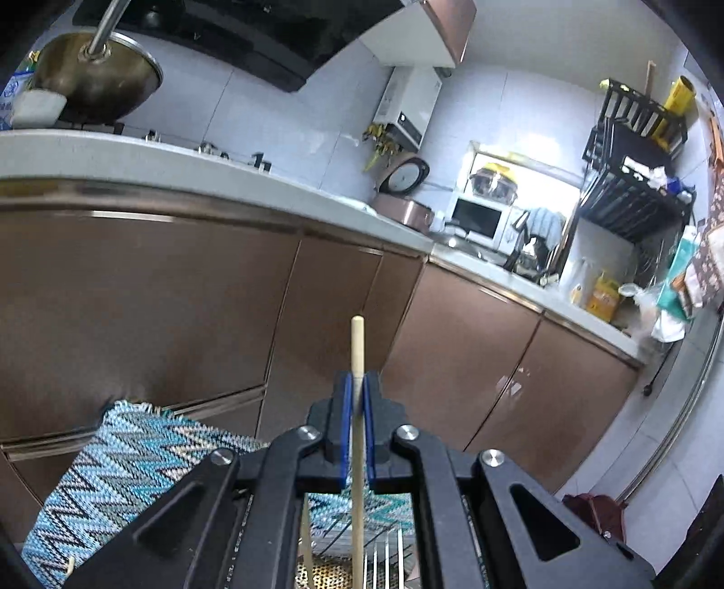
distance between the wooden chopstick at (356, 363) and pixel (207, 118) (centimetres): 92
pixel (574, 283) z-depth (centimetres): 105
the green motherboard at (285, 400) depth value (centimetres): Green motherboard not found.
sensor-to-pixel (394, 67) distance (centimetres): 107
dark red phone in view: 0.
